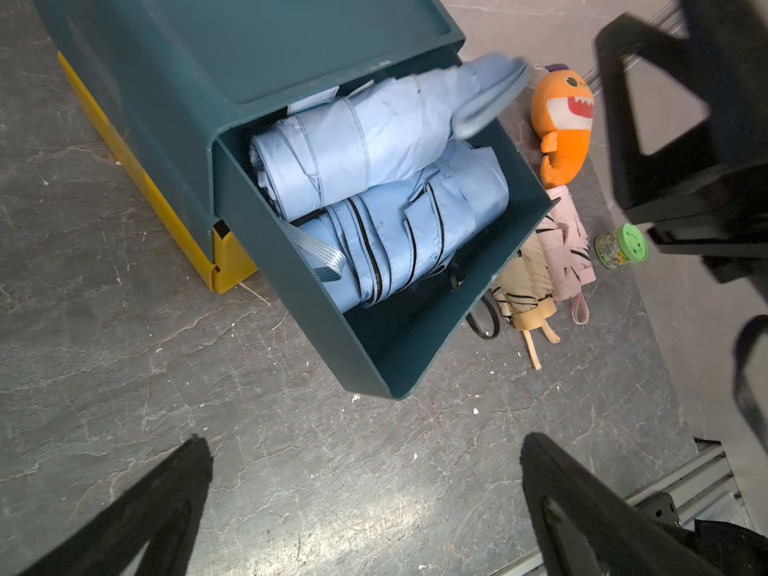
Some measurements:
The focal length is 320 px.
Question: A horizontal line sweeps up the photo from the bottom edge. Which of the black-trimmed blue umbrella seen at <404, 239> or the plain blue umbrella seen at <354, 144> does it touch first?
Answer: the black-trimmed blue umbrella

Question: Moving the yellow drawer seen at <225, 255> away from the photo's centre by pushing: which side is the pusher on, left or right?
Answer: right

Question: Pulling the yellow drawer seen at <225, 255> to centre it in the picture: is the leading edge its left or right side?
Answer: right

